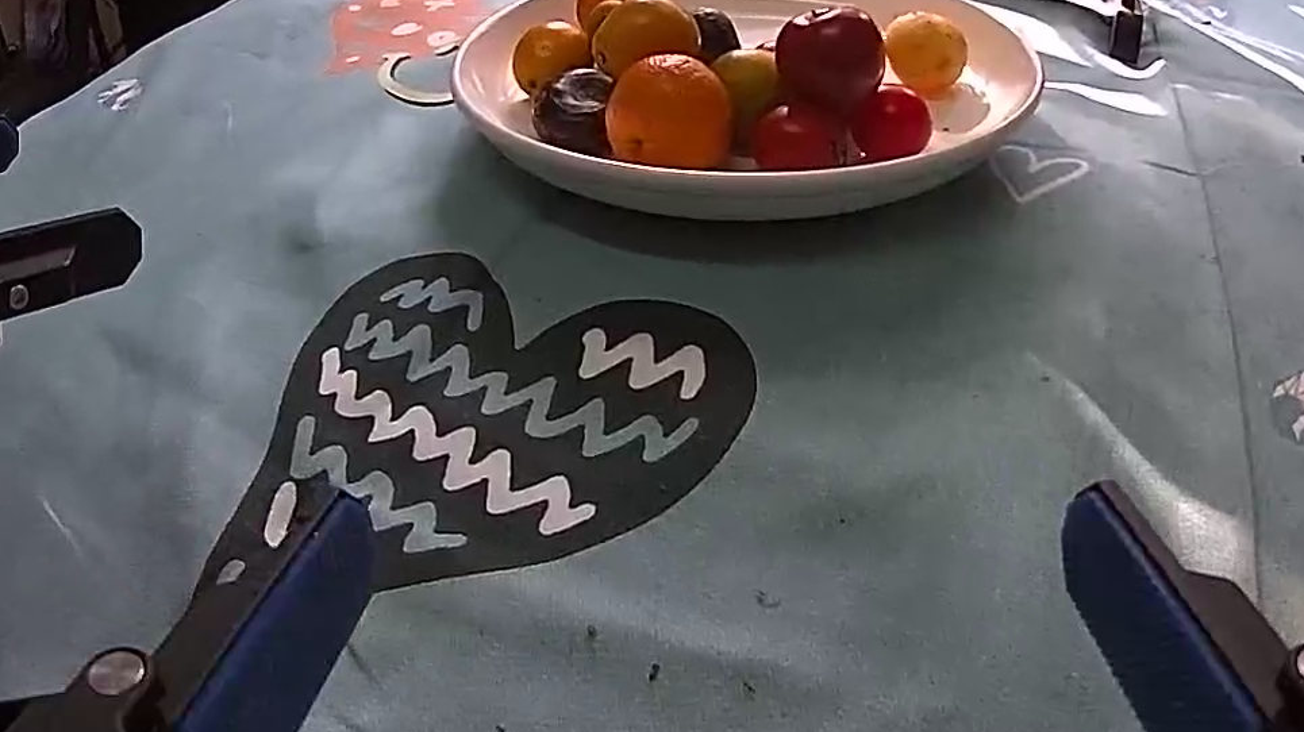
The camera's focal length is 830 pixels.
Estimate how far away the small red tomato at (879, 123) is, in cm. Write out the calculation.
Physical size ≈ 3.1 cm
Opposite edges: (850, 129), (930, 113)
Apparent size = √((930 − 850)² + (129 − 113)²) = 82 px
Distance from the camera = focal length × physical size ÷ apparent size = 830 × 3.1 ÷ 82 = 31.4 cm
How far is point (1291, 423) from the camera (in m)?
0.194
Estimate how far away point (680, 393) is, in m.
0.225
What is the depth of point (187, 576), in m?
0.169
